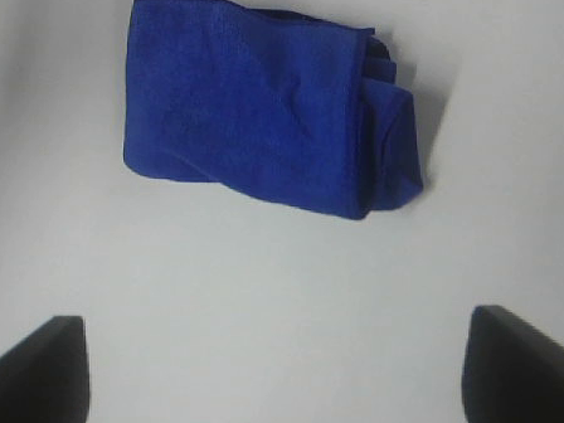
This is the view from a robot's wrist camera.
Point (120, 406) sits 421 millimeters from the camera.
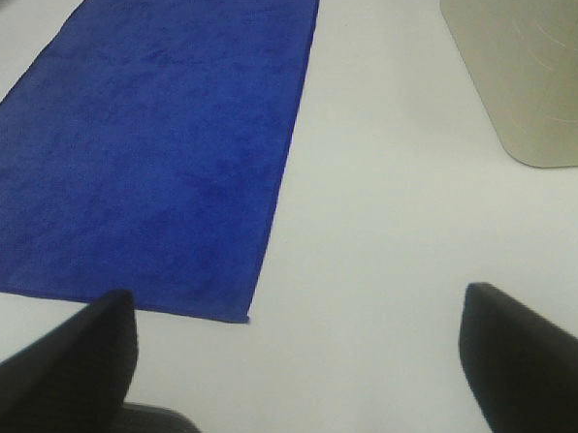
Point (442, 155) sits 471 millimeters from the camera.
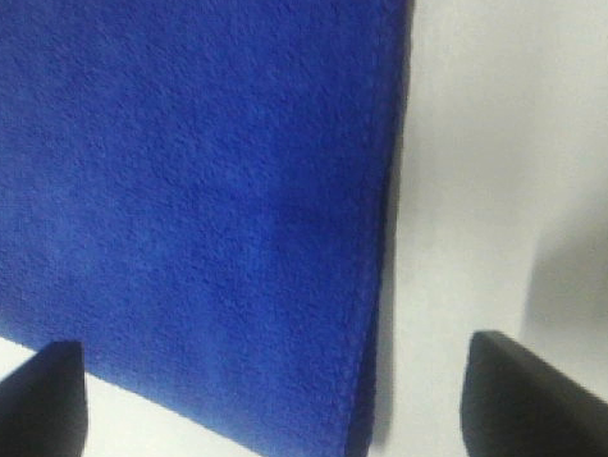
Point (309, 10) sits 137 millimeters from the camera.
